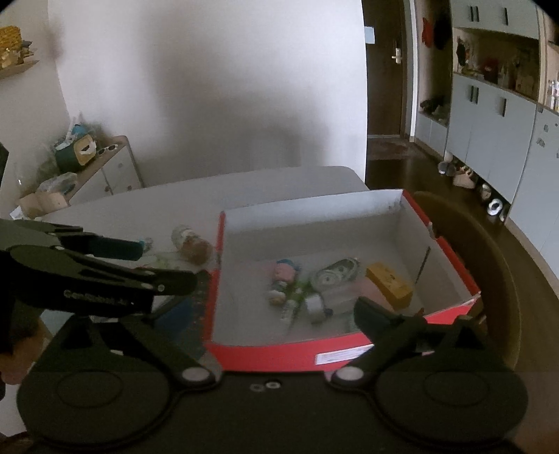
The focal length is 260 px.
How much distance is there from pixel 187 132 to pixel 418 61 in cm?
246.2

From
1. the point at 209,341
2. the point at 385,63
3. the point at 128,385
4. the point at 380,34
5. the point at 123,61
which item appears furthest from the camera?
the point at 385,63

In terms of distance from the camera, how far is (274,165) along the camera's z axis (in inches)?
53.11

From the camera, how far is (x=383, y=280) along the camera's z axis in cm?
32.1

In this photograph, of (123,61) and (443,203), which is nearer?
(443,203)

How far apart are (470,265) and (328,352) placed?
35.0cm

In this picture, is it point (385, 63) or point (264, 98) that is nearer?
point (264, 98)

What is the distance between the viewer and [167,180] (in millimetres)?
1341

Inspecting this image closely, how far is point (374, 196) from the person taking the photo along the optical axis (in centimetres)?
36.9

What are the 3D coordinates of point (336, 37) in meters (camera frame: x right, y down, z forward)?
(0.267, -0.878, 0.955)

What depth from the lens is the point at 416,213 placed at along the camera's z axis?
0.320 m

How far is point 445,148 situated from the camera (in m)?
2.081

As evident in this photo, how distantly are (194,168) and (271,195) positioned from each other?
2.921ft

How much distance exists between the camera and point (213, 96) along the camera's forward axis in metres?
1.100

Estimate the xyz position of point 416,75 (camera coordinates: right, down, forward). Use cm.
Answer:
(146.0, -162.2, 216.2)

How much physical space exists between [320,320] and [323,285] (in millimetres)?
55

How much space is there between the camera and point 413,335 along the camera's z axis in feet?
0.243

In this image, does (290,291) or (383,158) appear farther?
(383,158)

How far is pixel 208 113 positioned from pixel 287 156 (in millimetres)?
460

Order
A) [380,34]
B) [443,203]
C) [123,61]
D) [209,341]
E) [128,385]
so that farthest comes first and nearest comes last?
[380,34], [123,61], [443,203], [209,341], [128,385]

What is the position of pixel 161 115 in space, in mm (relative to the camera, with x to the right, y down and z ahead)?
(-579, -560, 1122)

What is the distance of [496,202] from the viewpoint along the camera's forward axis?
1480 millimetres

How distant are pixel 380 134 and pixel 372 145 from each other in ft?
1.121
